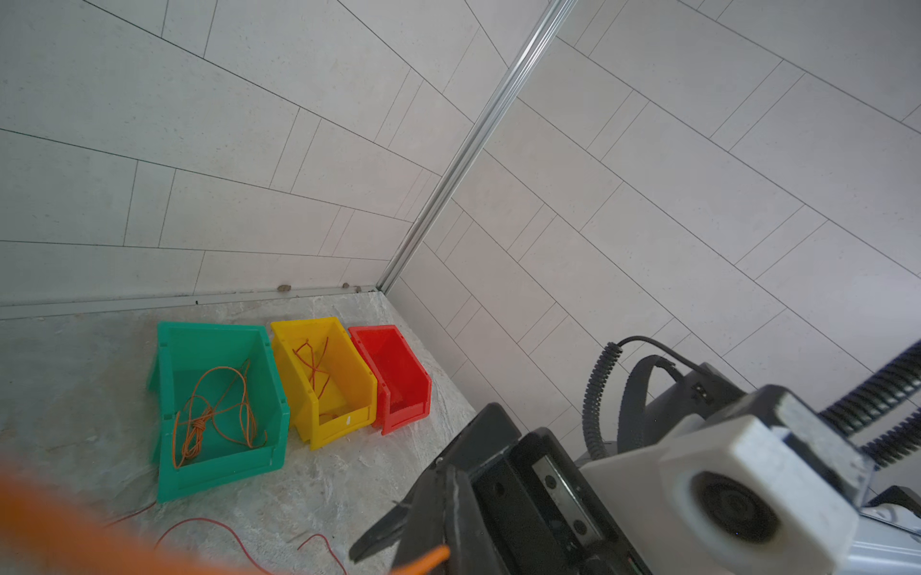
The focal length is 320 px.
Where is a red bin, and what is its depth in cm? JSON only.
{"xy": [404, 413], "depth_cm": 55.4}
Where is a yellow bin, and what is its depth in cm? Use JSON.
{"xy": [344, 422], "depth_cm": 47.4}
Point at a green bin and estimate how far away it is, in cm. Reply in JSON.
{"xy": [224, 468], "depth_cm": 35.2}
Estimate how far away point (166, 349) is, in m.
0.356
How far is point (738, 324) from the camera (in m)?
0.554
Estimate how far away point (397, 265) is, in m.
0.880
